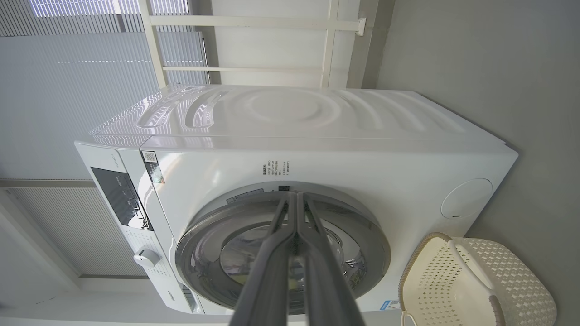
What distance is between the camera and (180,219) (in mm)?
443

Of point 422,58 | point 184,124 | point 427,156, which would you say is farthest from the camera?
point 422,58

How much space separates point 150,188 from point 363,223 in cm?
39.4

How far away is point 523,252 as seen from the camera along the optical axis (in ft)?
1.256

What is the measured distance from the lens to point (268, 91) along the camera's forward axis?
62.2 centimetres

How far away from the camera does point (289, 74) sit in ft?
3.522

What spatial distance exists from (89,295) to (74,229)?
576 millimetres

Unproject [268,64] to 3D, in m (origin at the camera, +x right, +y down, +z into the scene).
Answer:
(-0.101, -0.464, 1.052)

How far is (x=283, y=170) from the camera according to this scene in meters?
0.382

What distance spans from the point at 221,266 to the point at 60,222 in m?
1.765

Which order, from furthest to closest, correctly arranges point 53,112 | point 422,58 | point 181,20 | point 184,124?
point 53,112 > point 181,20 > point 422,58 > point 184,124

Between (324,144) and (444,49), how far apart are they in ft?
1.660

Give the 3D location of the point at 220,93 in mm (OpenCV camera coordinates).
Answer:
(-187, -185, 599)

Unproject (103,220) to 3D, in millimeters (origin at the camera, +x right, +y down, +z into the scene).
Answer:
(-1275, 408, 1466)

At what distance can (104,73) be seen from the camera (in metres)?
1.043

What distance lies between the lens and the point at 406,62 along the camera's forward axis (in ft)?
2.512

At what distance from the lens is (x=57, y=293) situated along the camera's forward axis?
5.364 ft

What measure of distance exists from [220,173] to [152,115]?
23.3cm

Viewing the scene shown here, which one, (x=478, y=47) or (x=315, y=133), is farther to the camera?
(x=478, y=47)

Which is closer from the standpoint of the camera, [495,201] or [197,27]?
[495,201]

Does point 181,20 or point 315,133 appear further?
point 181,20

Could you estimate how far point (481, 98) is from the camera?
48.2 cm

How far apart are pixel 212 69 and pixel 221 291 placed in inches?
37.21
